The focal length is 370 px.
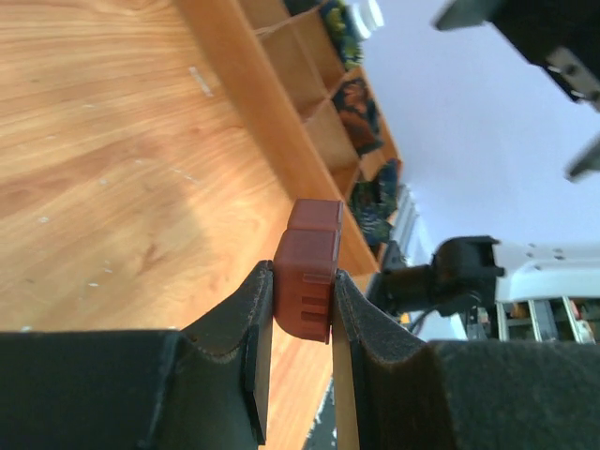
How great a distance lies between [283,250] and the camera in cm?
13.5

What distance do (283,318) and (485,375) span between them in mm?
111

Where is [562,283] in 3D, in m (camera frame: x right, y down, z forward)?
(0.288, 0.062, 0.405)

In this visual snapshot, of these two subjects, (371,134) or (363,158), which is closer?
(371,134)

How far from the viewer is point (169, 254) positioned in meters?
0.235

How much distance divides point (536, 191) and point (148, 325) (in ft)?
2.363

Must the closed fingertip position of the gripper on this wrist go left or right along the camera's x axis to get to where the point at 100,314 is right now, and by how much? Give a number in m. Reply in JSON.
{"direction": "left", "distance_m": 0.107}

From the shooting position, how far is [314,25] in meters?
0.420

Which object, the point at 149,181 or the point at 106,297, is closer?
the point at 106,297

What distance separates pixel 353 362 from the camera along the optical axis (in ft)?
0.234

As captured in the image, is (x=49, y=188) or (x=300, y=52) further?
(x=300, y=52)

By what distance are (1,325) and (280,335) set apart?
0.645 feet

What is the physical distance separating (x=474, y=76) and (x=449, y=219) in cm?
28.6

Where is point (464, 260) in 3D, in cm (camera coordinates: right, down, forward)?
(19.2, 3.8, 44.1)

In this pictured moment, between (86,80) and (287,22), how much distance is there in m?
0.204

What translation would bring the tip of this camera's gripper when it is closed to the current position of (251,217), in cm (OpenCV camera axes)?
(-4.6, -2.8, 16.5)

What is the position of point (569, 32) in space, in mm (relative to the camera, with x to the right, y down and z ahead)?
(142, -106, 195)

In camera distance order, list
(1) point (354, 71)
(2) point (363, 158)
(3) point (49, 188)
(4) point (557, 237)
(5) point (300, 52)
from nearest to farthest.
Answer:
(3) point (49, 188) → (5) point (300, 52) → (2) point (363, 158) → (1) point (354, 71) → (4) point (557, 237)

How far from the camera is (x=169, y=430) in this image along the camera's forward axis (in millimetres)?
43

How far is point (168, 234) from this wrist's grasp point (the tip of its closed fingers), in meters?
0.126

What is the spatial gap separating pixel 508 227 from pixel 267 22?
624 millimetres

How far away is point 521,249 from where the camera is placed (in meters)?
0.431

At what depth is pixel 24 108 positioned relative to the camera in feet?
0.595

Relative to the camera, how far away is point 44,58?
0.640ft

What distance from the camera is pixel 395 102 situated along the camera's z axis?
0.700 meters

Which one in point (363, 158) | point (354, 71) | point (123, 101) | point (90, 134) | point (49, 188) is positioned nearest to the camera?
point (49, 188)

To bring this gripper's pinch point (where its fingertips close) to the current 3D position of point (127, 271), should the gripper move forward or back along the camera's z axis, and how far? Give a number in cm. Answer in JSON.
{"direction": "forward", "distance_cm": 5.9}
